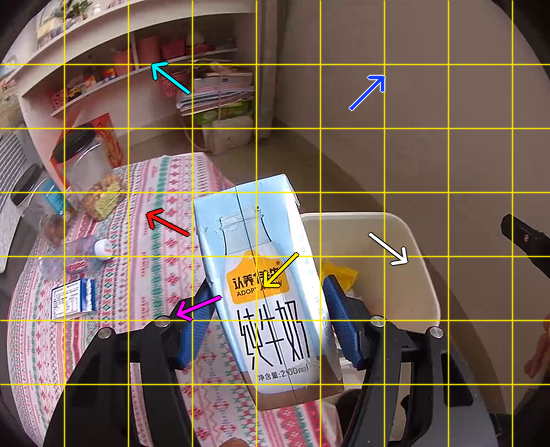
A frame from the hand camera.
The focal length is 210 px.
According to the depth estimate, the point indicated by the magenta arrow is three inches from the camera.
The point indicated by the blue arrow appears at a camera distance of sixteen inches.
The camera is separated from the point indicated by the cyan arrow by twenty-four inches.
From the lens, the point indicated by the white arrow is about twelve inches away.
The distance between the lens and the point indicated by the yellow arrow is four inches.
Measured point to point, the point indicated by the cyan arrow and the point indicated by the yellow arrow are forty-one inches apart.
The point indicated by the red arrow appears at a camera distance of twelve inches.
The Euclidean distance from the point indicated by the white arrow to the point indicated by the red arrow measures seventeen inches.
